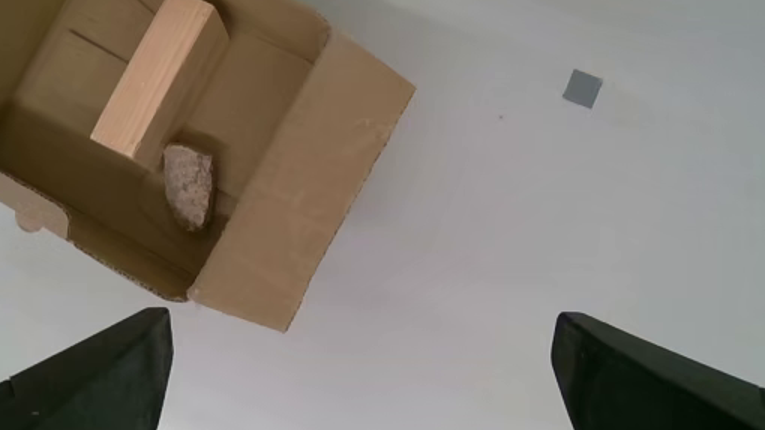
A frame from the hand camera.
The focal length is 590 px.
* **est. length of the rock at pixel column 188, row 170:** 6.2 cm
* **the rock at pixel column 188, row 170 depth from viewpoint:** 44.1 cm
